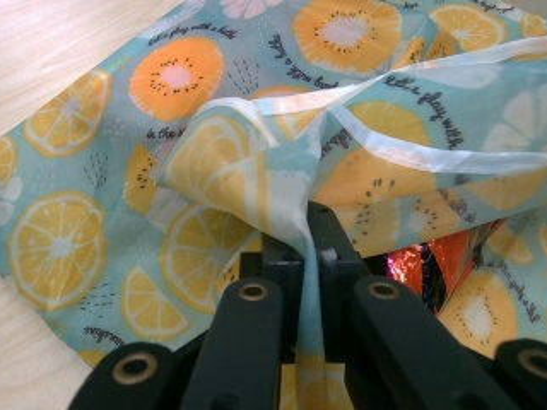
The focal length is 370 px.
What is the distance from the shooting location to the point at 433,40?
178mm

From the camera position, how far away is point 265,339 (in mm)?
58

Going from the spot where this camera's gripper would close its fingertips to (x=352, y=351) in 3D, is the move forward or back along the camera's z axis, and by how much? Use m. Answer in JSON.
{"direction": "back", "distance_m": 0.040}

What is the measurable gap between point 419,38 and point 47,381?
0.764 feet

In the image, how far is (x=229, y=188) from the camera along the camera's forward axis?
99 mm

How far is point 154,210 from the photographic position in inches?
6.83

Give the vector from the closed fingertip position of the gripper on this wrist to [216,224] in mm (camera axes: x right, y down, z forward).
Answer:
(-33, 1, 57)

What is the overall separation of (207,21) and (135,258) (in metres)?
0.12

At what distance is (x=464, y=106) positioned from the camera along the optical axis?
126 mm

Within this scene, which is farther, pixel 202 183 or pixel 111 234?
pixel 111 234

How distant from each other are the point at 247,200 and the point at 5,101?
8.56 inches

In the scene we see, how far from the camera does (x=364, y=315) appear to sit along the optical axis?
0.07m

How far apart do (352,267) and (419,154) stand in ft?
0.20

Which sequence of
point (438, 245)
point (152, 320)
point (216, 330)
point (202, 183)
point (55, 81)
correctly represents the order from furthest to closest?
point (55, 81) > point (152, 320) > point (438, 245) > point (202, 183) > point (216, 330)

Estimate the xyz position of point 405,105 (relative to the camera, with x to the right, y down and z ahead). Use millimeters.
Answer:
(44, -34, 125)

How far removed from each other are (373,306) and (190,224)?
12.1cm

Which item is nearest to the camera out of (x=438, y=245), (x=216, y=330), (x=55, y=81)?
(x=216, y=330)

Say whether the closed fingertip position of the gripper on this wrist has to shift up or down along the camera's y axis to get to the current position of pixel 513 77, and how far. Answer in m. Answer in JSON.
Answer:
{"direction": "up", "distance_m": 0.052}

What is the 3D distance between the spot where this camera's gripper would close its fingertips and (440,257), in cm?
6.4

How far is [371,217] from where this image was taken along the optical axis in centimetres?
12.4

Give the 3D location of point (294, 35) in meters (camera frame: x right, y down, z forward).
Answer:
(0.010, -0.083, 0.180)

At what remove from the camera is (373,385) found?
0.214 ft

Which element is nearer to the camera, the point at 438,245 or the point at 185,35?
the point at 438,245

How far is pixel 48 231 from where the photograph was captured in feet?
0.56

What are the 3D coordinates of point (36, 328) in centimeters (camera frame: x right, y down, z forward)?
(-11.0, 5.8, 16.9)

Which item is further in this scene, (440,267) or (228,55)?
(228,55)
